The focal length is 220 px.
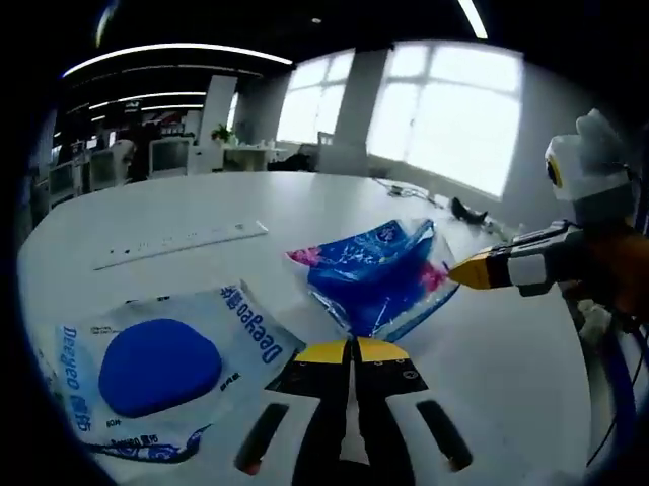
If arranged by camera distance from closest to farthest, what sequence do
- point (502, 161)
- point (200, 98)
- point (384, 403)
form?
point (384, 403)
point (502, 161)
point (200, 98)

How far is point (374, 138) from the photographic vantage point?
8.171ft

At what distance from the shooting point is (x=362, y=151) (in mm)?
1459

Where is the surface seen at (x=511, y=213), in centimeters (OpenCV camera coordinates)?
(156.5, -33.0, 156.4)

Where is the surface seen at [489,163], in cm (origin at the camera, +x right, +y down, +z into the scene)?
(140.1, -82.3, 163.4)

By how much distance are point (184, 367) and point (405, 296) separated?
0.169m

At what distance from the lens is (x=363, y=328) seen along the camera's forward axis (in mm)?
131

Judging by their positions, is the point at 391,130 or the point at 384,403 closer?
the point at 384,403

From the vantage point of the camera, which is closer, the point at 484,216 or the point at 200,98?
the point at 484,216

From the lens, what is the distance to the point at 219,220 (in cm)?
33.5

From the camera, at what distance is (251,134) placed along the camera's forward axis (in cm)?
452.6

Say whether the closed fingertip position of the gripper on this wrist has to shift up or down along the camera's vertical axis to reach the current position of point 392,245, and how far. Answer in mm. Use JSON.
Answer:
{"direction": "up", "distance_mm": 53}

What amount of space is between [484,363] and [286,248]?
291mm

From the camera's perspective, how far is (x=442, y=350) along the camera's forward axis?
18.0cm

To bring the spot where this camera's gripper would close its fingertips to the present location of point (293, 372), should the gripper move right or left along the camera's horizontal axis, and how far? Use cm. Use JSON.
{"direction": "left", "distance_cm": 1.9}

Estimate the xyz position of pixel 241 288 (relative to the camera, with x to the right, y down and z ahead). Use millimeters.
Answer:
(-93, 36, 177)

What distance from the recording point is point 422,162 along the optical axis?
7.034 feet

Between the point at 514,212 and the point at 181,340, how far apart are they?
2.264m

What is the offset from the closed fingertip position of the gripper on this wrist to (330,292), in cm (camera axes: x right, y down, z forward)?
(-0.7, -2.1, 1.7)

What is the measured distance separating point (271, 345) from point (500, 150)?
2.305 meters

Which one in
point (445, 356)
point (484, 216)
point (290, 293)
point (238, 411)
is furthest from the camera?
point (484, 216)

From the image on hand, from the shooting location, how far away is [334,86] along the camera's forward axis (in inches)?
108.02

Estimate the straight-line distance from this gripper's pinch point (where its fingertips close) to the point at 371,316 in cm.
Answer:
2.5

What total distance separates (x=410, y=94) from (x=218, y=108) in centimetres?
453.5

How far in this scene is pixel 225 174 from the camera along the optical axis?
27.14 inches

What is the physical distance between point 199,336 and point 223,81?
239.90 inches
